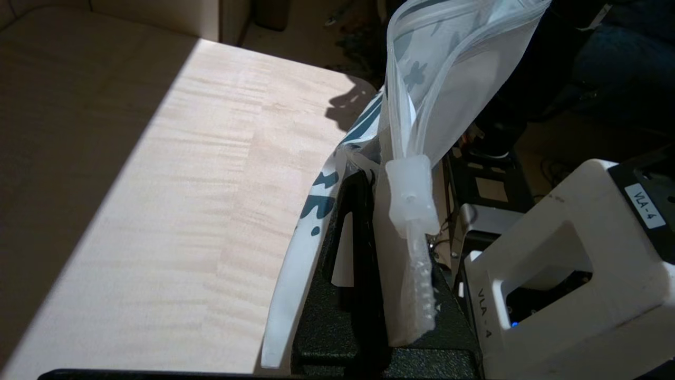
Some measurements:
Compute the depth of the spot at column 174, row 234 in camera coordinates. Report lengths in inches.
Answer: roughly 8.9 in
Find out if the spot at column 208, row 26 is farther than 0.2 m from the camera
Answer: yes
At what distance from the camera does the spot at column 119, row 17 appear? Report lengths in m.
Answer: roughly 0.357 m
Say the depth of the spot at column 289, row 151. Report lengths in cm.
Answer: roughly 30.3 cm
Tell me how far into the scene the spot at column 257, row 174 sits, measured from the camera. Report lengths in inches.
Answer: roughly 10.9 in
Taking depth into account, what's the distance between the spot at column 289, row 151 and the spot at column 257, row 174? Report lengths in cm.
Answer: roughly 4.2 cm
